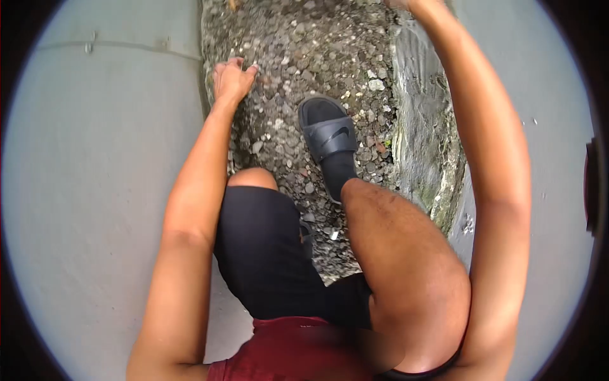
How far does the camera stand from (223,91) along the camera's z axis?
0.971 ft

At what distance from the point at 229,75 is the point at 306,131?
207 millimetres

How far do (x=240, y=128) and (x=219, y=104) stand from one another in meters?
0.185

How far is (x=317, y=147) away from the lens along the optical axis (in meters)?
0.424

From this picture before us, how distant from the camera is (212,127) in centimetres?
26.6

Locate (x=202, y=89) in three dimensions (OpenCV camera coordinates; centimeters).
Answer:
(-23.4, -23.3, 38.2)

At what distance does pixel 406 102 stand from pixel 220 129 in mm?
404

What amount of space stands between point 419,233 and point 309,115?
0.353 m

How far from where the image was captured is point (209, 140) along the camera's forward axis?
258mm

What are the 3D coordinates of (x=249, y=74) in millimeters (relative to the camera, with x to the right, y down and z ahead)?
(-96, -213, 318)

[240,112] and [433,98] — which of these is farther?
[240,112]

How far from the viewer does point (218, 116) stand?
272mm

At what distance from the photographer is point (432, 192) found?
0.347 metres

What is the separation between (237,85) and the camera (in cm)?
29.5

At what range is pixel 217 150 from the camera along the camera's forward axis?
261 mm

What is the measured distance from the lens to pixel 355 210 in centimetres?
29.2

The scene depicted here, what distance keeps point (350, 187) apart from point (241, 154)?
294mm

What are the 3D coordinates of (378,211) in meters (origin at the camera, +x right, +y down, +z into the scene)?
(0.106, 0.032, 0.248)

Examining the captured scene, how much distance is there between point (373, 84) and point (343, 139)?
0.535 feet
